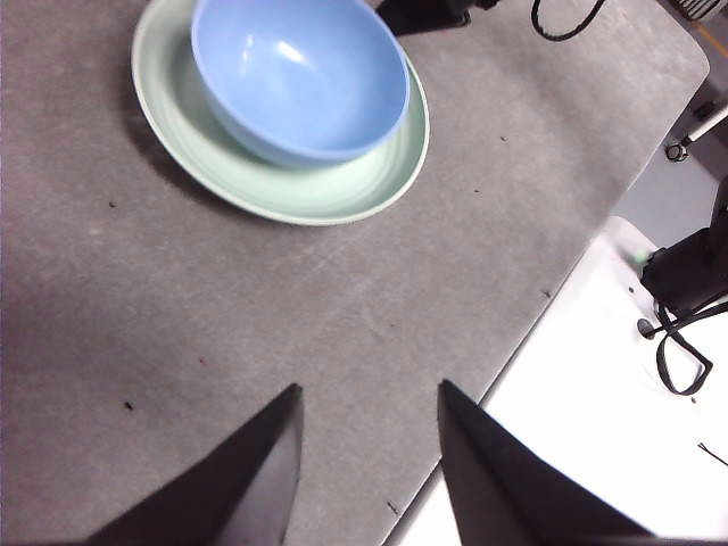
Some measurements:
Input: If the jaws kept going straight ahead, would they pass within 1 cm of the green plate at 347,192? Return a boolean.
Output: False
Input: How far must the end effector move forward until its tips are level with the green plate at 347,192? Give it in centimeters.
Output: Approx. 27.7 cm.
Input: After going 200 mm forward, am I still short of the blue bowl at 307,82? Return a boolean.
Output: True
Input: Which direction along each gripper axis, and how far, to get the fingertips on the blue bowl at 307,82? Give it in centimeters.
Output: Move the gripper 5.2 cm left, 6.9 cm up and 32.6 cm forward.
